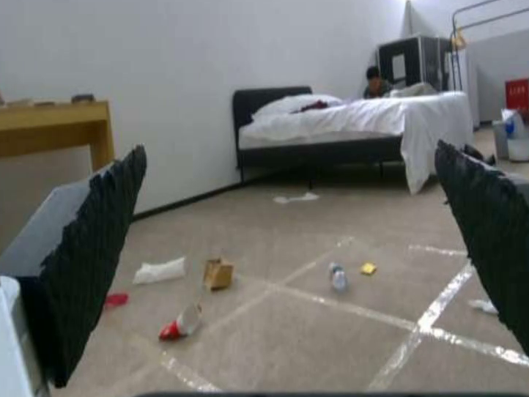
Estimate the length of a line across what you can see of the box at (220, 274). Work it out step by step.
Real size ≈ 13.2 cm
Edge pixels: (204, 274), (232, 274)
Size in pixels = 232 − 204 = 28 px
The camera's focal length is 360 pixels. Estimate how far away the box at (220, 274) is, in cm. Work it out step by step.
Distance from the camera = focal length × real size / size in pixels = 360 × 13.2 / 28 = 169.7 cm
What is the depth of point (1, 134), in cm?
234.2
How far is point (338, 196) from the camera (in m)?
2.94
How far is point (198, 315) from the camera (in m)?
1.31
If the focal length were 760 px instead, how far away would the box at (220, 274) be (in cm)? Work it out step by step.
Distance from the camera = focal length × real size / size in pixels = 760 × 13.2 / 28 = 358.3 cm
